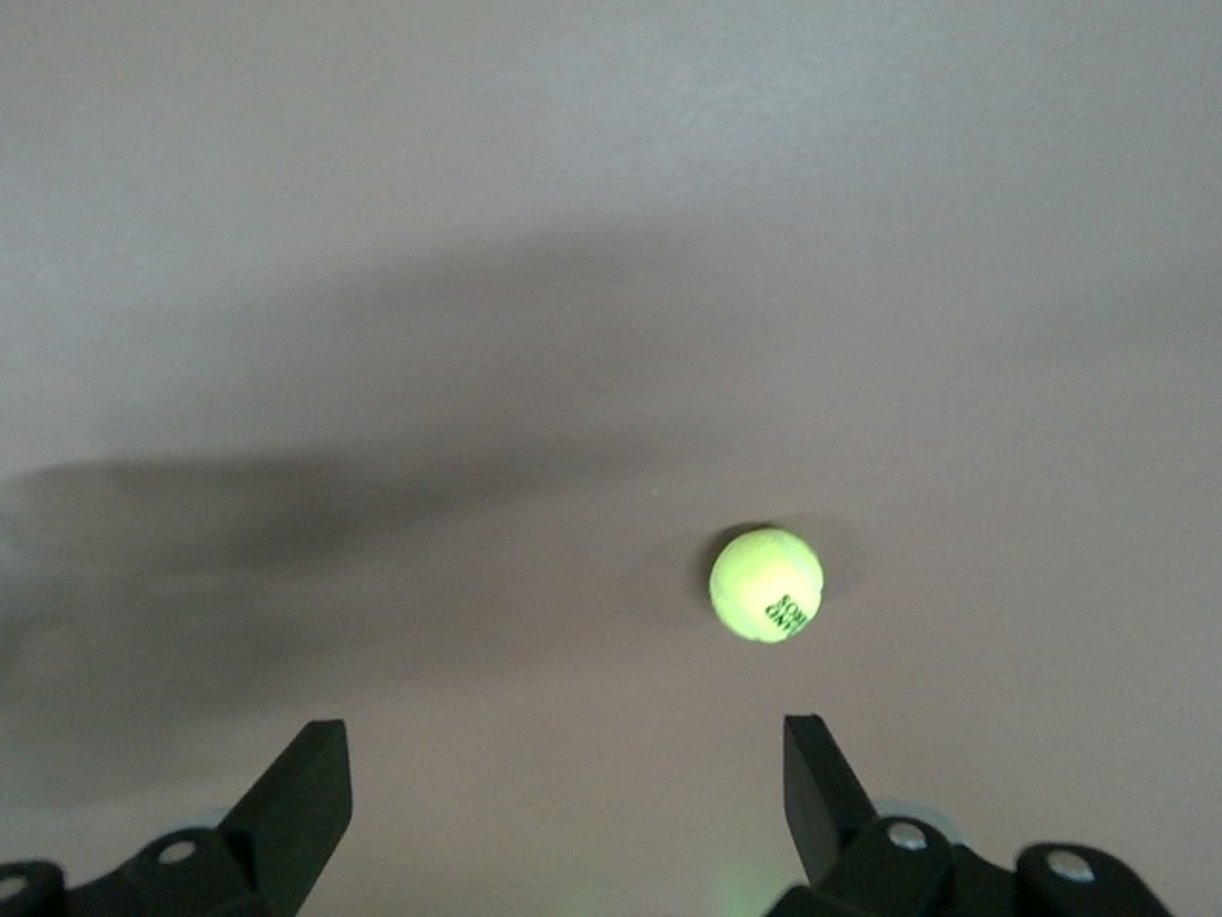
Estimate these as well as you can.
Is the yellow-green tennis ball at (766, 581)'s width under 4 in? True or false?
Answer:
true
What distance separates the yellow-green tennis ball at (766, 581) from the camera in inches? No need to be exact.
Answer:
The depth is 17 in.
